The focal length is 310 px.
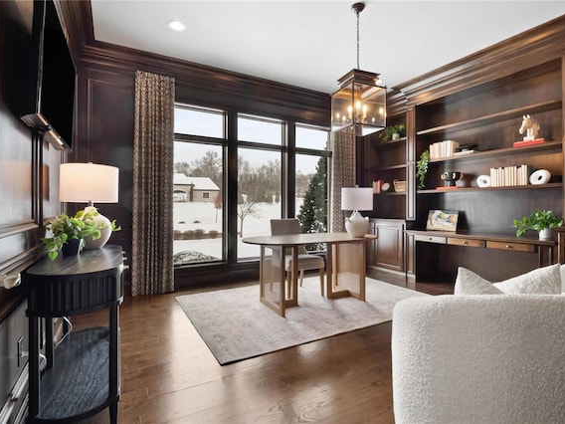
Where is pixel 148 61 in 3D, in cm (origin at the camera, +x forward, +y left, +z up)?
(401, 169, 191)

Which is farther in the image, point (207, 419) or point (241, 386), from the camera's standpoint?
point (241, 386)

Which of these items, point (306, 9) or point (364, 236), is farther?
point (364, 236)

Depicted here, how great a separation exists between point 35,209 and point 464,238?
432cm

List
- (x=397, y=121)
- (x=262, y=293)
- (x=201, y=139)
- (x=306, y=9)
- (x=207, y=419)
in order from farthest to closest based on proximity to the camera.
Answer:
(x=397, y=121)
(x=201, y=139)
(x=262, y=293)
(x=306, y=9)
(x=207, y=419)

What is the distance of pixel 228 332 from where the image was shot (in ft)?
8.97

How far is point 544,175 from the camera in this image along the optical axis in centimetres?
346

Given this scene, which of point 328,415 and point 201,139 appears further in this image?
point 201,139

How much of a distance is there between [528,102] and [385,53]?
1.88 meters

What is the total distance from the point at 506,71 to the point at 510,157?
3.48ft

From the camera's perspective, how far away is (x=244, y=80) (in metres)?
4.58

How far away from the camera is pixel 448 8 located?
2.93 meters

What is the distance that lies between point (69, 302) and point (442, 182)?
191 inches

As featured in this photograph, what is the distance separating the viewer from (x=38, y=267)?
160 cm

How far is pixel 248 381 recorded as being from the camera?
1996 mm

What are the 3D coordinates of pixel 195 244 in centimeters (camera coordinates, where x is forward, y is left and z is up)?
(448, 123, -46)

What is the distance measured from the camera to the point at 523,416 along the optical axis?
0.86 meters

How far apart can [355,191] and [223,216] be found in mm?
1947

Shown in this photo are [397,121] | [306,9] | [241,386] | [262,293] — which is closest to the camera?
[241,386]

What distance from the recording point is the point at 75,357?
2.02 meters

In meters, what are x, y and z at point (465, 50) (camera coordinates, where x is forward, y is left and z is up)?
(3.77, -2.24, 1.98)

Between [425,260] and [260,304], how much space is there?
2645 millimetres

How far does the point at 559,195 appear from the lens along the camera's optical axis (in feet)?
11.6
